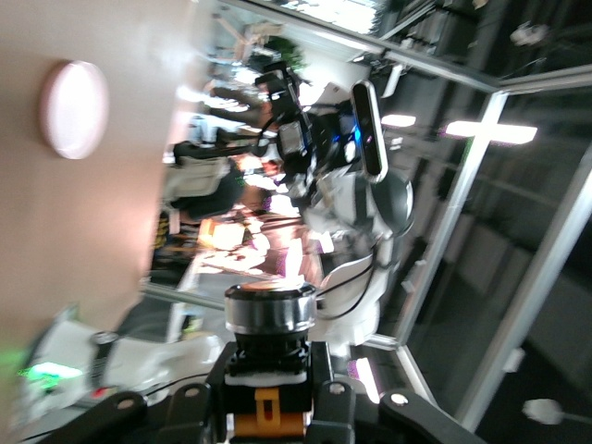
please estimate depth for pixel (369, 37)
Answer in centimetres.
115.8 centimeters.
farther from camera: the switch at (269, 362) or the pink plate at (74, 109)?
The pink plate.
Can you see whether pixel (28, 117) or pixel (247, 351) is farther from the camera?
Pixel (28, 117).
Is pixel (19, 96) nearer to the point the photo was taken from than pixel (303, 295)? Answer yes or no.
No.
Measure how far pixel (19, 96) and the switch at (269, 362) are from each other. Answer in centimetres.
64.8 centimeters.
